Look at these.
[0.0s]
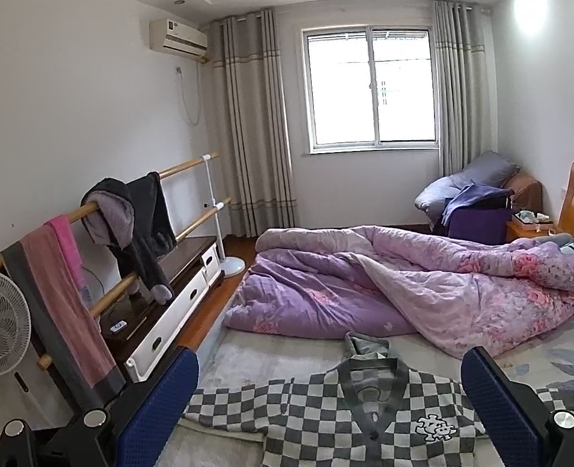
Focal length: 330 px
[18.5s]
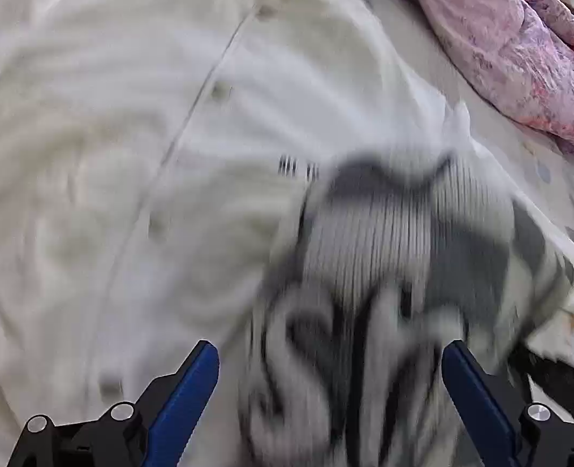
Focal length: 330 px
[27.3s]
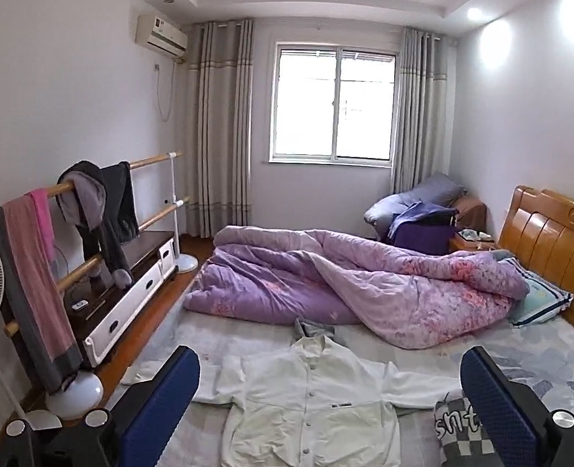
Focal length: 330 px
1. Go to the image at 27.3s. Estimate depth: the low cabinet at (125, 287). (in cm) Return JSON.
{"result_cm": 181}
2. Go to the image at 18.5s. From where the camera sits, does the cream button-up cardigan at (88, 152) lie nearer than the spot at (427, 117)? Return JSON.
{"result": true}
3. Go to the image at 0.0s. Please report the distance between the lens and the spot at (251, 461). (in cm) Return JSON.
{"result_cm": 72}
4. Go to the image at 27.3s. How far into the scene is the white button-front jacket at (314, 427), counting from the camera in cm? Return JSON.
{"result_cm": 79}
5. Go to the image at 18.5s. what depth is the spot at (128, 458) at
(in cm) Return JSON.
{"result_cm": 5}
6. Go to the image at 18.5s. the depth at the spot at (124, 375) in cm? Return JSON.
{"result_cm": 16}
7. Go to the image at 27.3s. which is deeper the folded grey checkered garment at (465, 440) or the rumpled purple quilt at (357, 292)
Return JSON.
{"result": "rumpled purple quilt"}
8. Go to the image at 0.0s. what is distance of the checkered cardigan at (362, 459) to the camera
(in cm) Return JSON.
{"result_cm": 66}
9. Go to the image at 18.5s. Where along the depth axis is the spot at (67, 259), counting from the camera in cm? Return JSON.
{"result_cm": 17}
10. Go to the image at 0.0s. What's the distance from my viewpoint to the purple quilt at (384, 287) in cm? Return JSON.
{"result_cm": 125}
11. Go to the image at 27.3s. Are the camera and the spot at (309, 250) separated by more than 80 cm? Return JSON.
{"result": true}
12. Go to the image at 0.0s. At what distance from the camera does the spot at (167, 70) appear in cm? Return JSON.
{"result_cm": 261}
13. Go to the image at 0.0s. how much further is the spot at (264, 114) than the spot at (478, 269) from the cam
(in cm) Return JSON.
{"result_cm": 209}
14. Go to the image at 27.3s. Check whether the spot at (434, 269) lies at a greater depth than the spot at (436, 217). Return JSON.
{"result": false}
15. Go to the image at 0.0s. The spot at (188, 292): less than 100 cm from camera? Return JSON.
{"result": false}
